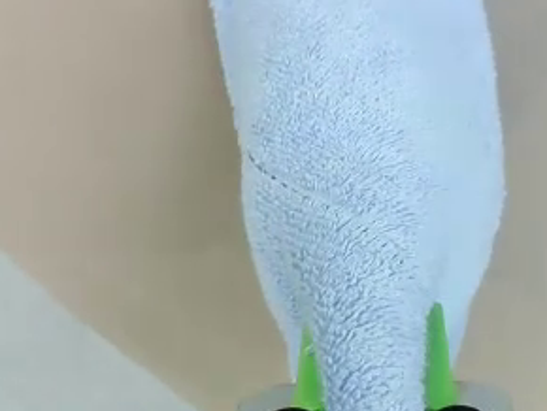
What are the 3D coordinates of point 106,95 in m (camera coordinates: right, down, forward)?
(-0.083, -0.053, 0.327)

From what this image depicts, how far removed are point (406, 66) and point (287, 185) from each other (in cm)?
3.8

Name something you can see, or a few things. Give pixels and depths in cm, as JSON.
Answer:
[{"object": "lavender-blue cone towel", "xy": [361, 87], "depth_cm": 14.4}]

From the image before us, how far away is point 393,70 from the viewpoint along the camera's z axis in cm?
14.6

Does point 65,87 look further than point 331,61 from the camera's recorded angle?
Yes

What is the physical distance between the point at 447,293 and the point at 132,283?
240mm

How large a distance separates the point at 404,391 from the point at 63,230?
0.268 m

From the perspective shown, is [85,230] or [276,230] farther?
[85,230]

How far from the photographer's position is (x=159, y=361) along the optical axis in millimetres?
367

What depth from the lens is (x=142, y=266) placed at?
35.1 cm

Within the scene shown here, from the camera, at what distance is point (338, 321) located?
0.128 m

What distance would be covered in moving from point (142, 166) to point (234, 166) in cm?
4.7

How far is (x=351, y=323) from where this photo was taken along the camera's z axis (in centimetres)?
12.7

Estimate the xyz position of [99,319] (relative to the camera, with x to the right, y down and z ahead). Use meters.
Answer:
(-0.096, 0.062, 0.364)

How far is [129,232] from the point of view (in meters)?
0.347

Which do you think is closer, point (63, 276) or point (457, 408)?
point (457, 408)

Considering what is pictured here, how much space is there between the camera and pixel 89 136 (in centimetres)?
33.4

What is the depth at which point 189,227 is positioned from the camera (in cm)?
34.1
